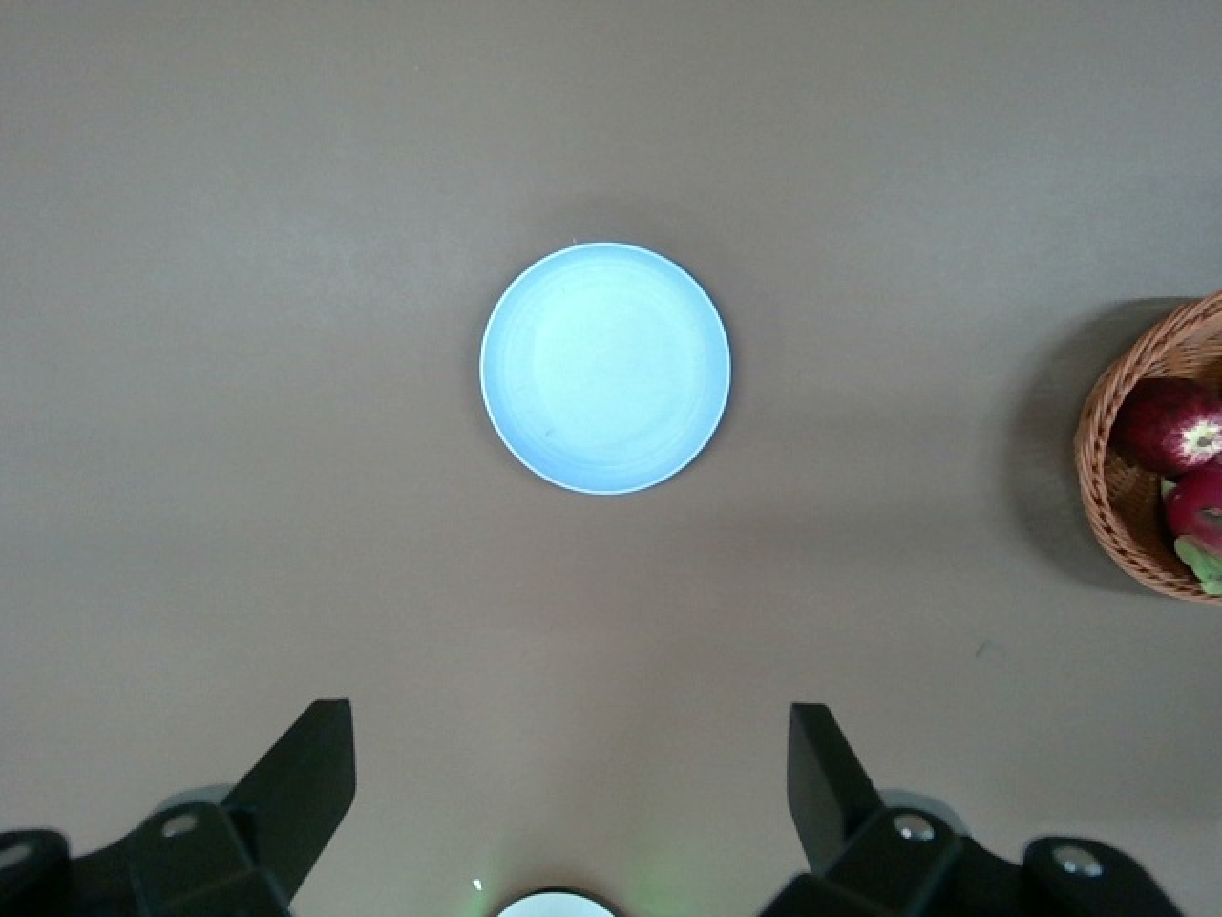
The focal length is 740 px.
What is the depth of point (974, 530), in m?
0.634
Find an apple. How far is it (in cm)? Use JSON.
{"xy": [1169, 419], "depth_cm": 52.8}
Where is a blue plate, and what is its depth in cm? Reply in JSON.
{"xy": [602, 367], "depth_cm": 60.5}
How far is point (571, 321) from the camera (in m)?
0.599
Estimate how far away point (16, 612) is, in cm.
66.1
